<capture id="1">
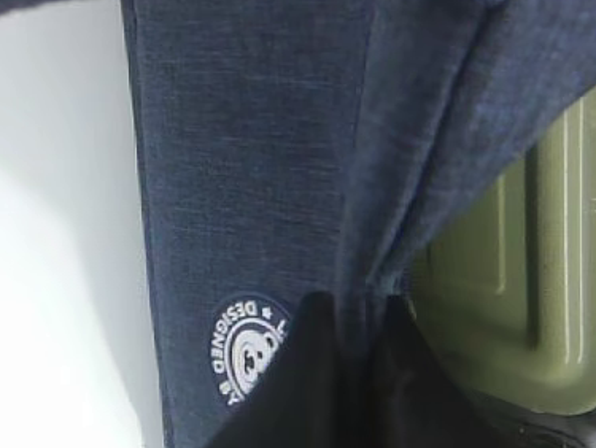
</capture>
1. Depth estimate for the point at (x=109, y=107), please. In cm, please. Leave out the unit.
24.5
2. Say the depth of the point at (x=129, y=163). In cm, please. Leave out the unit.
25.3
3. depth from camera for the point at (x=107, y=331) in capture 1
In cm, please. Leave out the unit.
26.3
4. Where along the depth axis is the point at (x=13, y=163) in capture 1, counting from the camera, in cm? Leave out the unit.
23.5
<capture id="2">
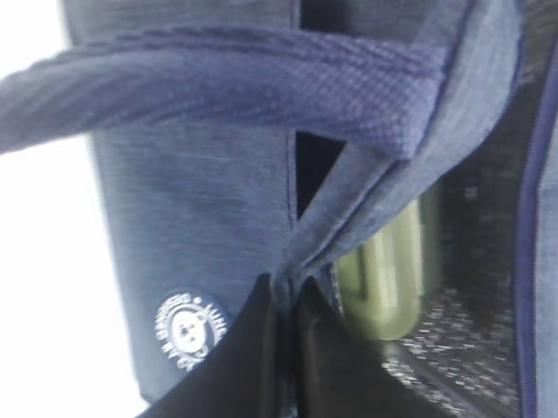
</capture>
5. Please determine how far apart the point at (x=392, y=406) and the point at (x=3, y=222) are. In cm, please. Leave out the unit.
19.6
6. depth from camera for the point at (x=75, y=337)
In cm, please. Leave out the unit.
22.4
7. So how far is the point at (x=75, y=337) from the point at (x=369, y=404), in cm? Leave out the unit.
20.5
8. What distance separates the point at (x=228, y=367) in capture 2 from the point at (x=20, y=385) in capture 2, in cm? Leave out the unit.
19.3
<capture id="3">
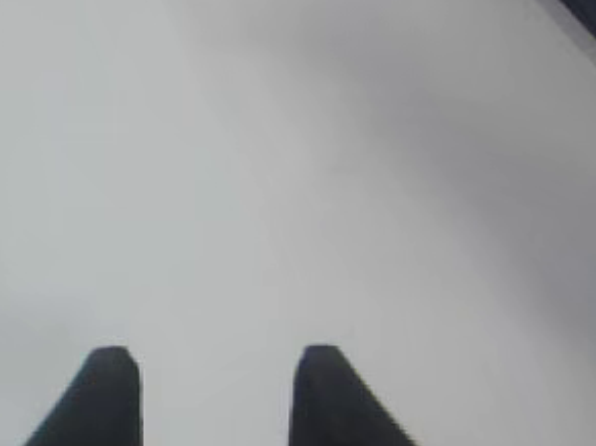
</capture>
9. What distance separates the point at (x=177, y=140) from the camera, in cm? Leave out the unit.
60.5
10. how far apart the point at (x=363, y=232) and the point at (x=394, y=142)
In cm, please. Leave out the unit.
5.9
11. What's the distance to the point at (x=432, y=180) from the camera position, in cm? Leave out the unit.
56.2
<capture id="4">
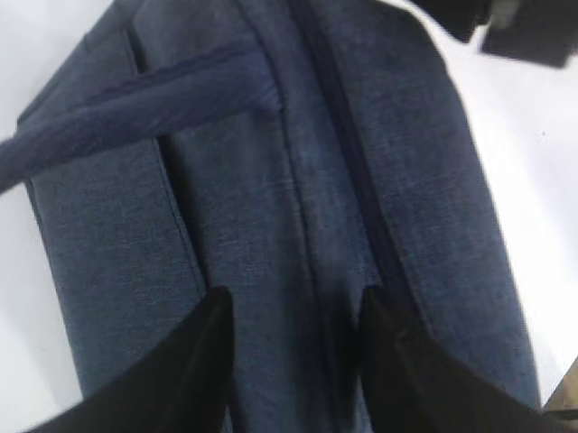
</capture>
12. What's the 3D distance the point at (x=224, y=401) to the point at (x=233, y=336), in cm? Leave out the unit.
1.5
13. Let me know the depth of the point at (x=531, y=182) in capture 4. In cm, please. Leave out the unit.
48.7
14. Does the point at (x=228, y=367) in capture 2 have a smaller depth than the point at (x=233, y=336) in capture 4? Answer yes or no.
yes
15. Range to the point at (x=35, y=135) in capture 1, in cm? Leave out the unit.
23.6
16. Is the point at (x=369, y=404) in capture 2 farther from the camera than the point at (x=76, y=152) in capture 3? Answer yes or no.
no
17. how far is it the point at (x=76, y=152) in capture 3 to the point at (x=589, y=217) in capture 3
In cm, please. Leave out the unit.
29.8
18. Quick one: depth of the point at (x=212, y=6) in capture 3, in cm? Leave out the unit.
65.2
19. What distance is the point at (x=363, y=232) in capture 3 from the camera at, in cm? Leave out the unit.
55.4
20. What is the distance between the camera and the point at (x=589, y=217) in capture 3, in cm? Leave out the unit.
53.7
